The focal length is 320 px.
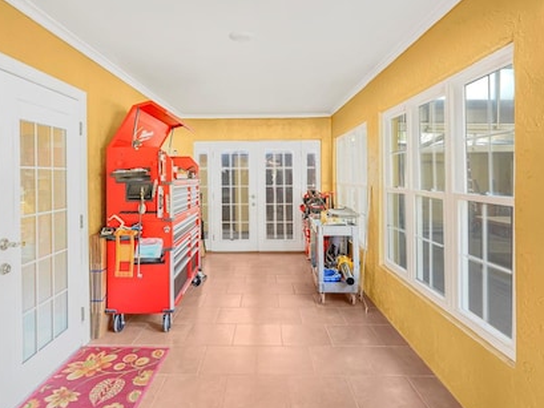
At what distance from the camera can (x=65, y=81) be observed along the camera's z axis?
234 centimetres

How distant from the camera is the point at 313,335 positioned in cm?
296

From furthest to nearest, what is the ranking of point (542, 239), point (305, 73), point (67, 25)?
point (305, 73) > point (67, 25) > point (542, 239)

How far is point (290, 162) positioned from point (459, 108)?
3.93m

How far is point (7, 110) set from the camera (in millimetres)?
1807

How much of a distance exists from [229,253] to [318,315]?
293 centimetres

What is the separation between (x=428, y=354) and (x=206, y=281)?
9.29ft

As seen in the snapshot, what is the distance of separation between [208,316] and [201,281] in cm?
109

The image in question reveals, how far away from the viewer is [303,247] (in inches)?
239

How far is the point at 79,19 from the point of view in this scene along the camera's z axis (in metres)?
2.08

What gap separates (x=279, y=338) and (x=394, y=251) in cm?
142

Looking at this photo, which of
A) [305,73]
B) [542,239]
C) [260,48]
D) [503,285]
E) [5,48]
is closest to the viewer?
[542,239]

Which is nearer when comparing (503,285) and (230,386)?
(230,386)

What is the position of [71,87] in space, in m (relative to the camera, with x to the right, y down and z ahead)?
(-1.60, -0.94, 2.39)

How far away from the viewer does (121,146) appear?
2943mm

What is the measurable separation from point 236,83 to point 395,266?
2.67m

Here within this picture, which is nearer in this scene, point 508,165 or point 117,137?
point 508,165

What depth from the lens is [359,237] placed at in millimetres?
4090

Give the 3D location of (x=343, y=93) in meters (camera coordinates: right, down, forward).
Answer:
(1.00, -1.57, 4.38)

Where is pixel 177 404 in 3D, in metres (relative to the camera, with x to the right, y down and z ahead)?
(-0.60, 1.24, 2.09)

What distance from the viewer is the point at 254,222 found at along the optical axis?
6.00m

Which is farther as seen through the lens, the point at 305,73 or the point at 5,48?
the point at 305,73

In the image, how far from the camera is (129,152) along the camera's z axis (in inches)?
113
